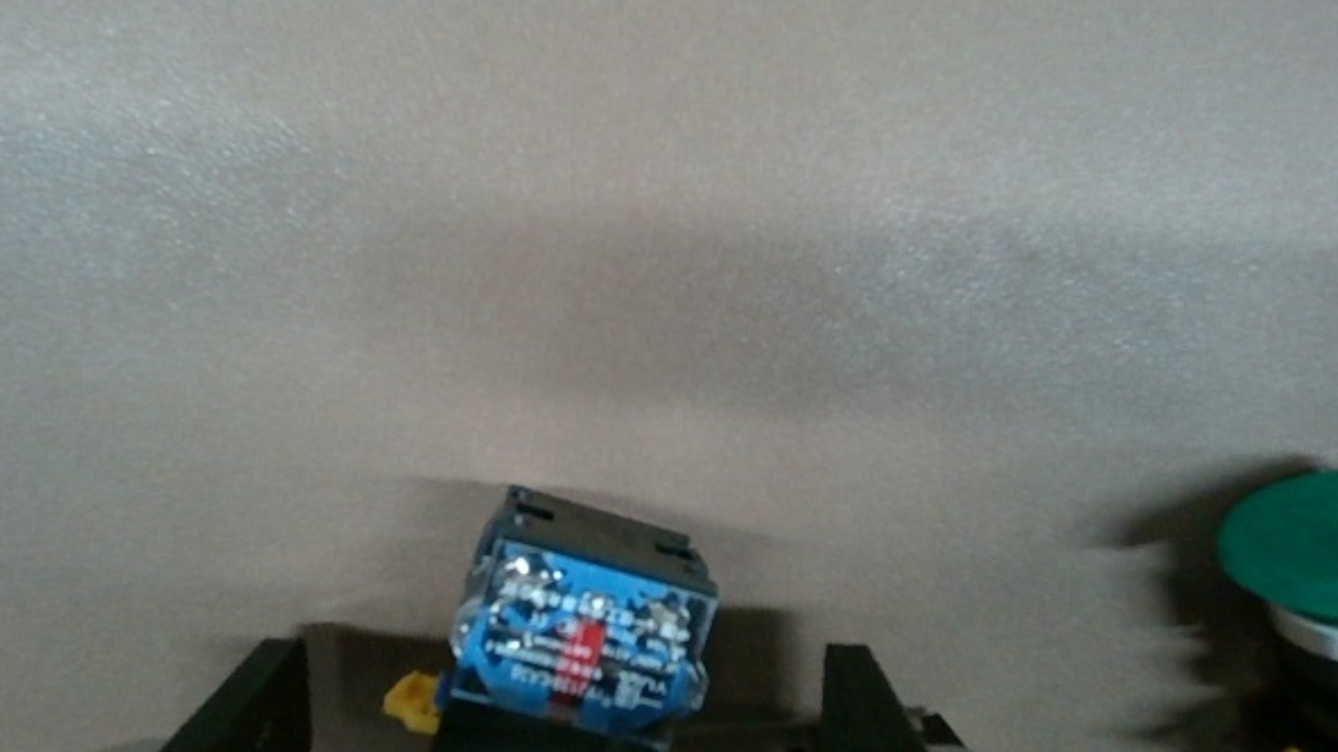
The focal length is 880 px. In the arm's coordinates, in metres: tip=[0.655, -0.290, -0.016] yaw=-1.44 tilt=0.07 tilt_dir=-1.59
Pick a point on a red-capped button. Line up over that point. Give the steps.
Red-capped button: pixel (572, 649)
Spot straight below the gripper: (566, 697)
Error right in the picture ≈ 0.002 m
Error up in the picture ≈ 0.027 m
Picture right, in the arm's axes = (cos(yaw), sin(yaw)) = (cos(-1.44), sin(-1.44)) = (0.130, -0.991)
Picture up, in the arm's axes = (-sin(yaw), cos(yaw)) = (0.991, 0.130)
Move = error right × picture right + error up × picture up = 0.002 × (0.130, -0.991) + 0.027 × (0.991, 0.130) = (0.027, 0.002) m
Goal = tip + move = (0.655, -0.290) + (0.027, 0.002) = (0.682, -0.288) m
Distance to move = √(0.027² + 0.002²) = 0.027 m
Already lined up (within 0.02 m)? 0.027 ≥ 0.02, so no
